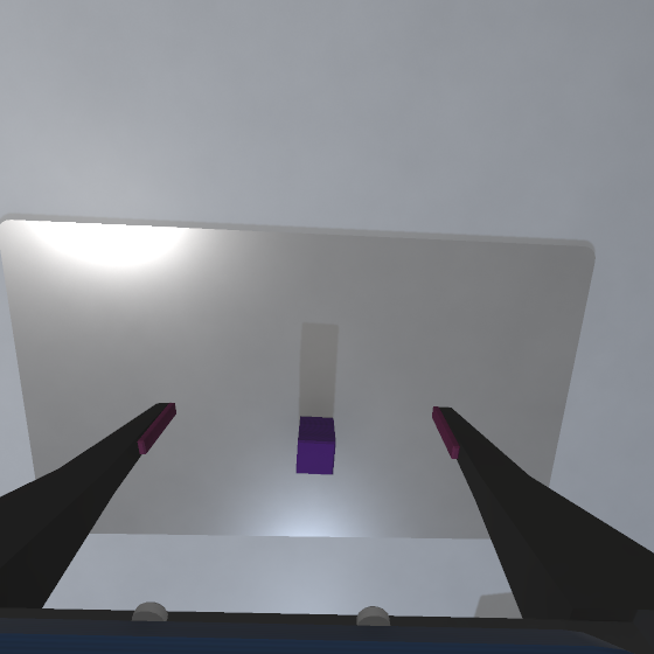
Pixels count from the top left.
**Question:** What distance separates the block at (315, 445) from the camera? Give it in centimetres.
**Answer:** Approx. 21.1 cm.

**Question:** What distance separates point (338, 168) from the camera? Give it in centimetres.
**Answer:** Approx. 21.0 cm.

**Question:** What distance separates point (15, 19) from the camera? Give it in centimetres.
**Answer:** Approx. 18.9 cm.

**Question:** What distance separates point (138, 6) from the camera? Give it in centimetres.
**Answer:** Approx. 19.0 cm.

**Question:** What distance separates point (68, 225) from the camera? Give it in centimetres.
**Answer:** Approx. 21.1 cm.

